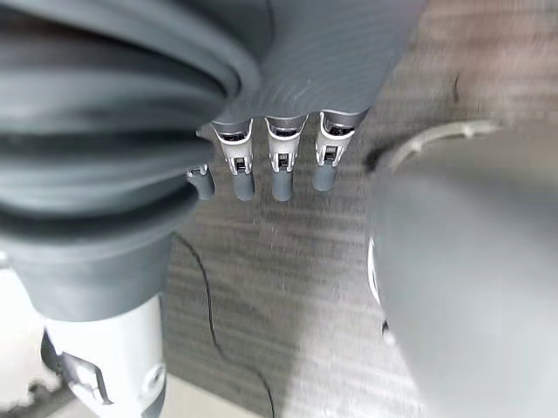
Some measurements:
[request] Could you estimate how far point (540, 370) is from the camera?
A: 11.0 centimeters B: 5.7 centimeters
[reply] A: 11.0 centimeters
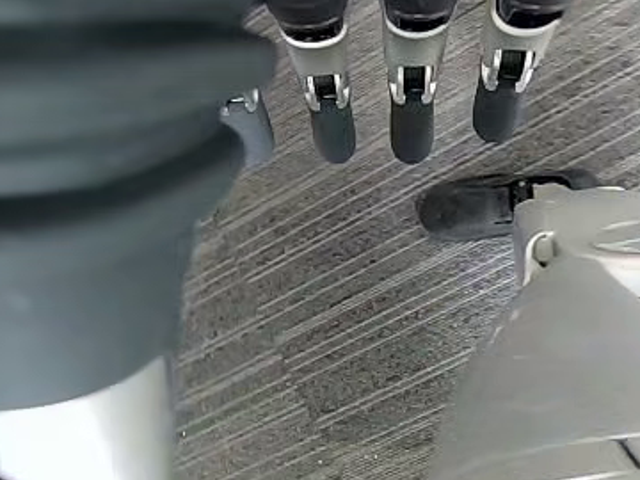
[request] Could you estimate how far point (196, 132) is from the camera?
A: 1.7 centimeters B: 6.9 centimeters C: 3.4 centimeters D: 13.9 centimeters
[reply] B: 6.9 centimeters
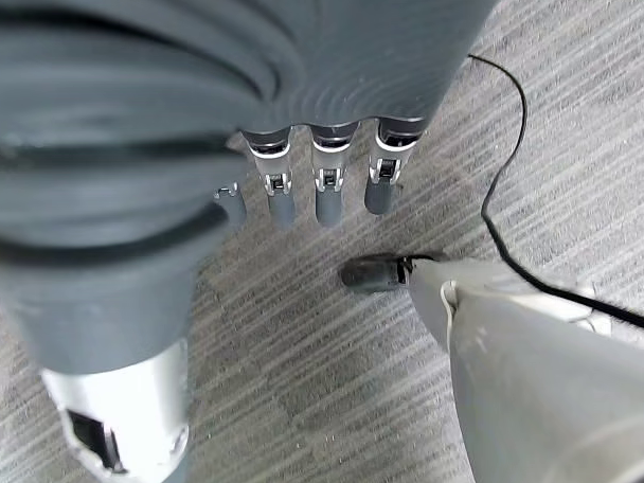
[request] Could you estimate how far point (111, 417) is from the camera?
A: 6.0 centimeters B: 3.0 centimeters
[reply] A: 6.0 centimeters
